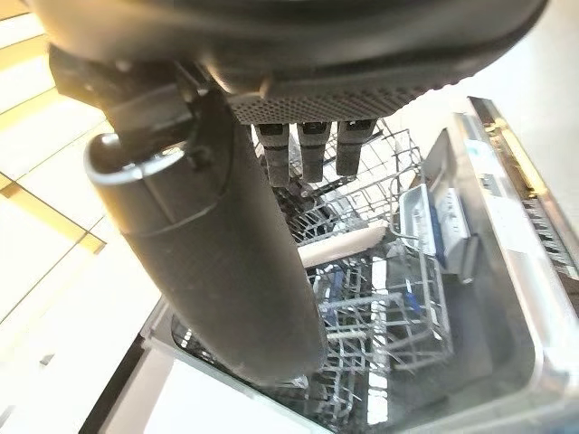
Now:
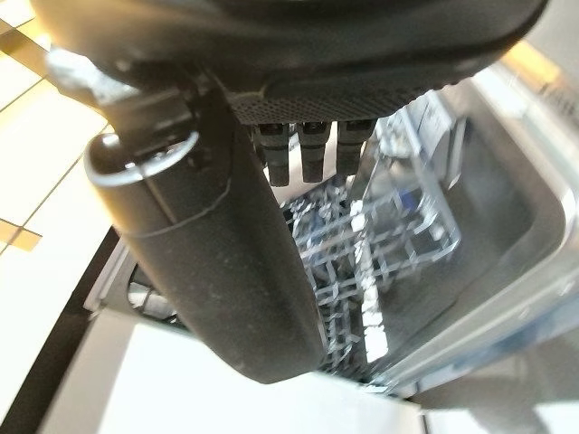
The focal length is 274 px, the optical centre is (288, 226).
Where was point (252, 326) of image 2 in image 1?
on the gripper
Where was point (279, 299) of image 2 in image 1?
on the gripper
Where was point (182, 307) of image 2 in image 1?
on the gripper
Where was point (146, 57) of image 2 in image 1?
on the gripper
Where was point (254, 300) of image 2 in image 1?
on the gripper
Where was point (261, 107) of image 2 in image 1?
on the gripper
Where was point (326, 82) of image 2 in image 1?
on the gripper
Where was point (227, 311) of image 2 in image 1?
on the gripper
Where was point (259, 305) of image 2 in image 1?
on the gripper
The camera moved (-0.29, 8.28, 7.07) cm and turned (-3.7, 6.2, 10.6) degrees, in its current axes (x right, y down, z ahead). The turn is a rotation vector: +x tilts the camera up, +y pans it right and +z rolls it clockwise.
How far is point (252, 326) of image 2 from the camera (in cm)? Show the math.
In image 1: it moves with the camera, so can't triangulate
Estimated depth ≈ 6.7 cm
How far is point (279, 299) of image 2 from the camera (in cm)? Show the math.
In image 1: it moves with the camera, so can't triangulate
Estimated depth ≈ 6.6 cm
